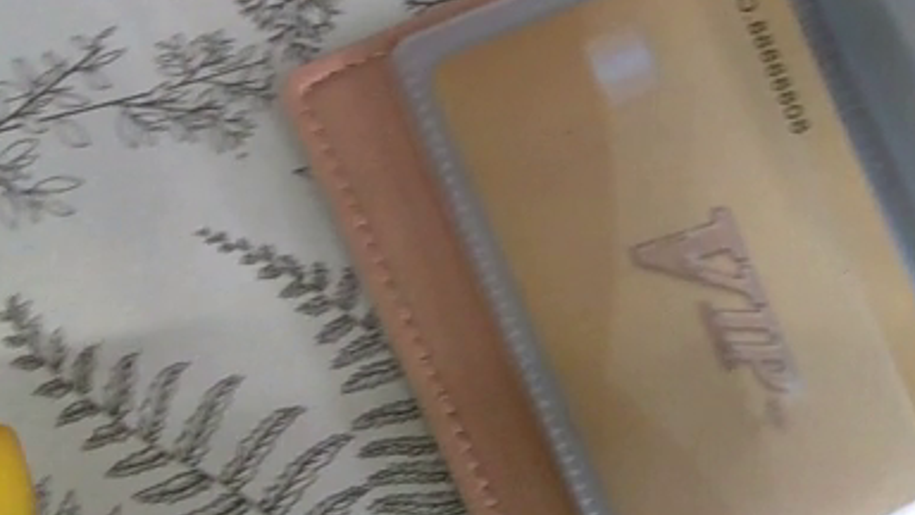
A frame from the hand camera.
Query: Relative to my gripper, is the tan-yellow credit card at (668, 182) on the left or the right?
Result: right
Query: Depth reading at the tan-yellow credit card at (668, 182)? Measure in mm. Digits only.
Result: 138
